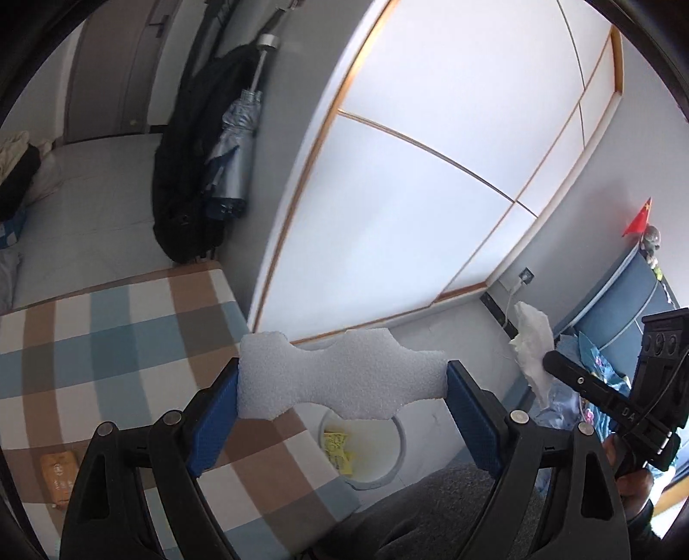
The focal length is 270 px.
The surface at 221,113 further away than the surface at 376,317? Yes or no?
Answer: no
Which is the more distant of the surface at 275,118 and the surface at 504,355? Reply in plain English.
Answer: The surface at 504,355, by depth.
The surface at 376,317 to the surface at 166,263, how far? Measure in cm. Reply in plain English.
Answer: My estimate is 78.1 cm.
